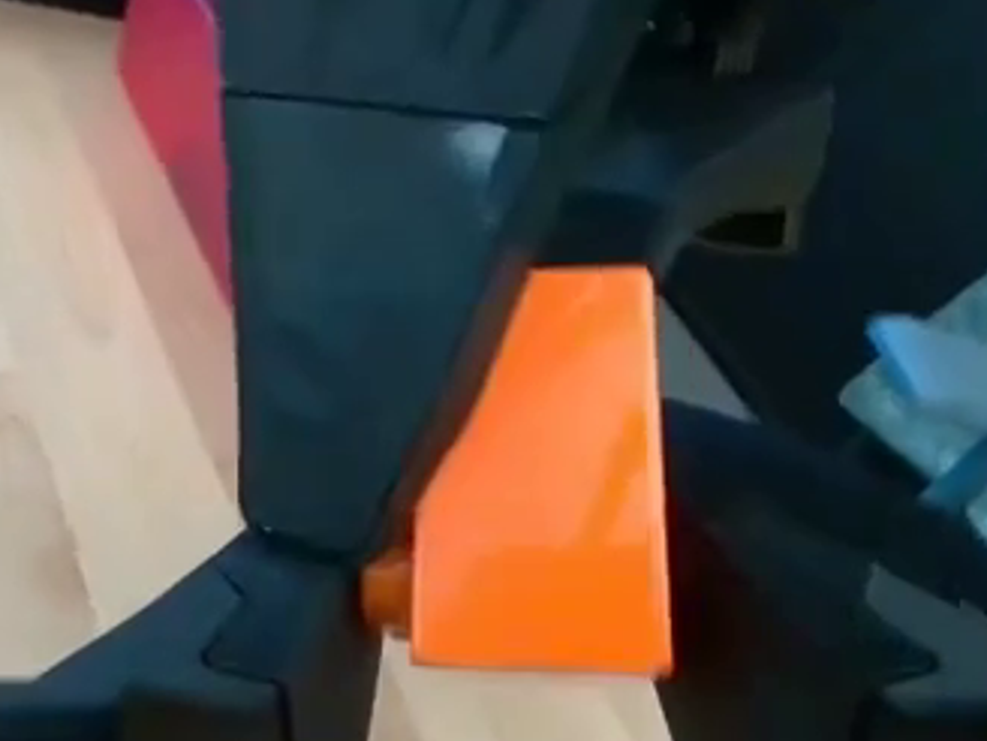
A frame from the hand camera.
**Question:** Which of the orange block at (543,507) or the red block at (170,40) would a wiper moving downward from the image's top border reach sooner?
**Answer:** the red block

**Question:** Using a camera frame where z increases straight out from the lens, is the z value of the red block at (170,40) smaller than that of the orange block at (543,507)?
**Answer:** no

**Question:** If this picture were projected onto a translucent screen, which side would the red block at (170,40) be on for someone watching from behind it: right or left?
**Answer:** right

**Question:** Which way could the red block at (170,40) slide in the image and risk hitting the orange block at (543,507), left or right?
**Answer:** right

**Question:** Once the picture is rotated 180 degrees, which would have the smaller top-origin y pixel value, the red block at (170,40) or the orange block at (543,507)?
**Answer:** the orange block

